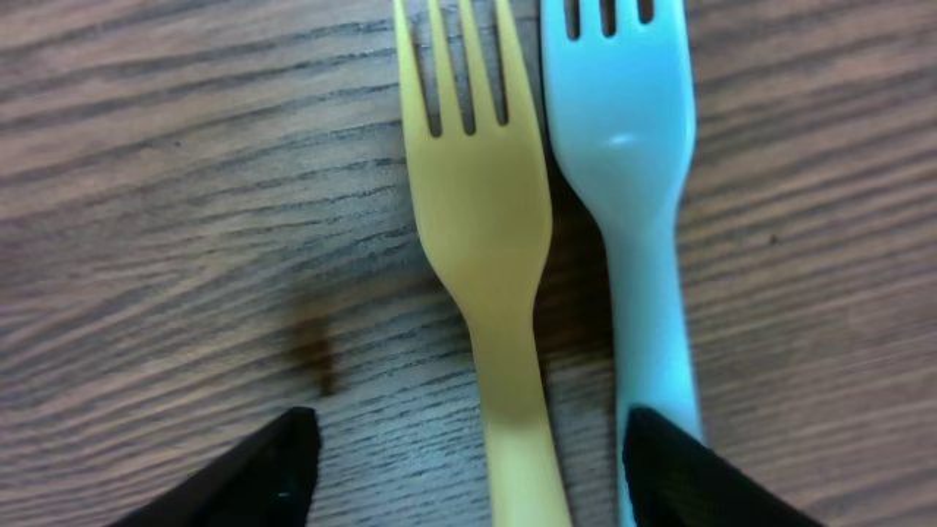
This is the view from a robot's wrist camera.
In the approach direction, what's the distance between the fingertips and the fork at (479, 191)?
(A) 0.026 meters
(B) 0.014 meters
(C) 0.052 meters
B
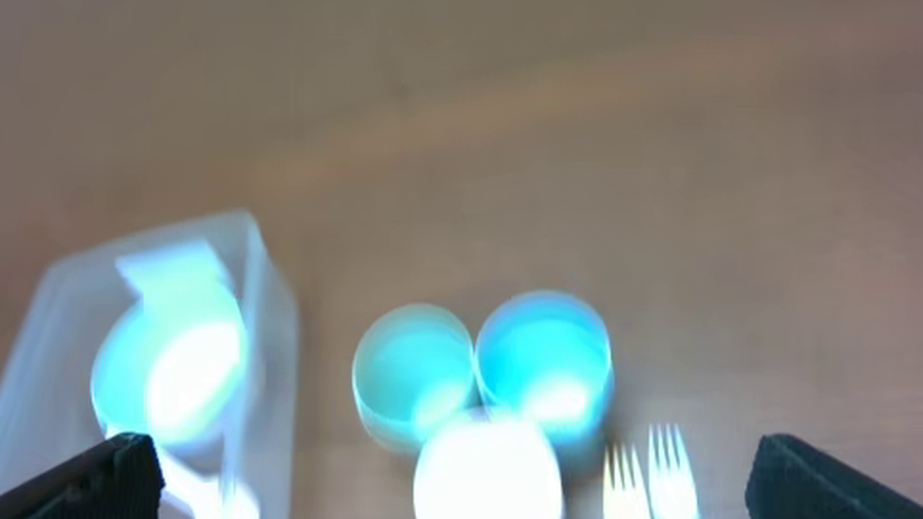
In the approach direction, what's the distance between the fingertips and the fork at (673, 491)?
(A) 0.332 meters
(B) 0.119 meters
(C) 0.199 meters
C
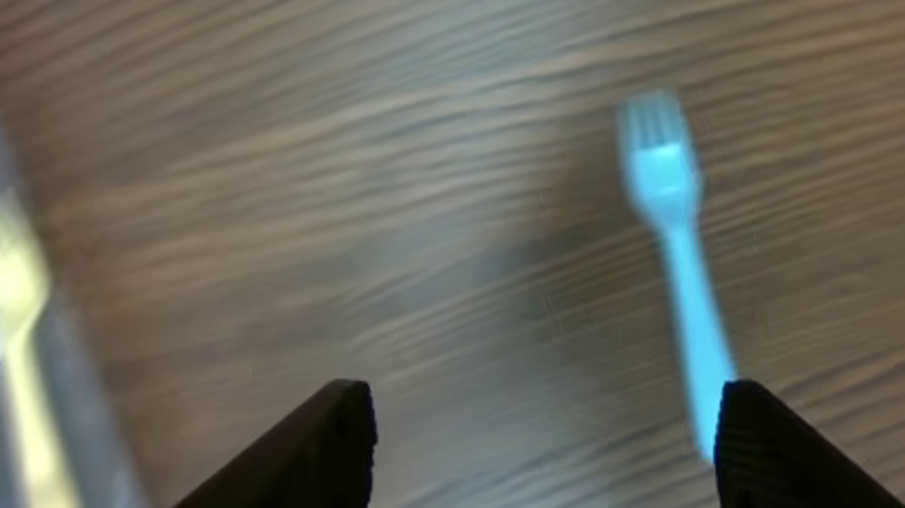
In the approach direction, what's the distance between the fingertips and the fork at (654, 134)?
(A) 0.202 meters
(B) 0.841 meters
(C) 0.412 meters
A
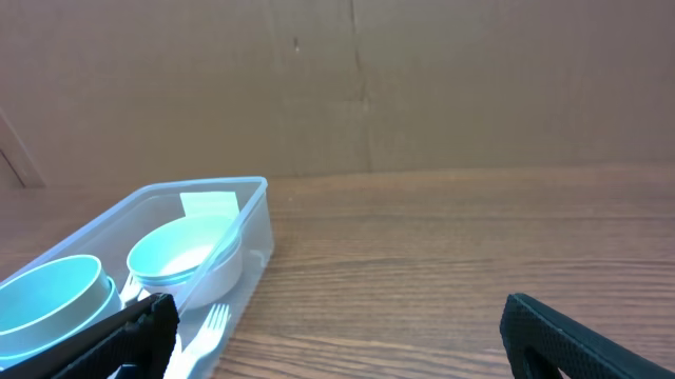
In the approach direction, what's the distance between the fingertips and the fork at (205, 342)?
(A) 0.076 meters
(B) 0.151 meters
B
